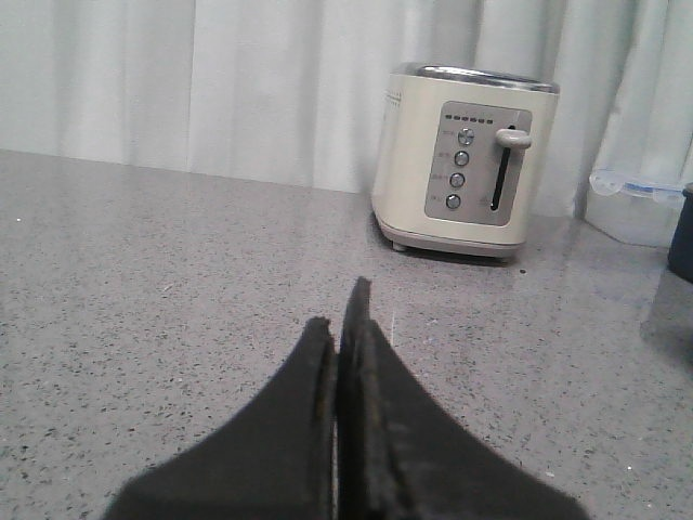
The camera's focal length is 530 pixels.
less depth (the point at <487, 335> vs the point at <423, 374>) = The point at <423, 374>
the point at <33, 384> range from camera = 0.271 m
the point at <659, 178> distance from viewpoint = 0.735 m
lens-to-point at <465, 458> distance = 0.064 m
